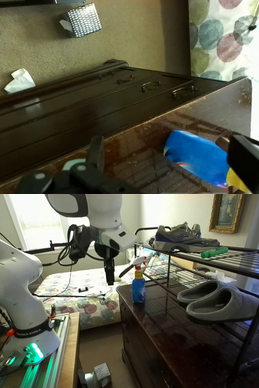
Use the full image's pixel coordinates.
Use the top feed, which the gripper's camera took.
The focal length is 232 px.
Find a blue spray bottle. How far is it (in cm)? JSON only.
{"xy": [197, 158], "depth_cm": 45.1}
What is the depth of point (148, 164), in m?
0.52
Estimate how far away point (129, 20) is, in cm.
129.4
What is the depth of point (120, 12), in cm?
125.5
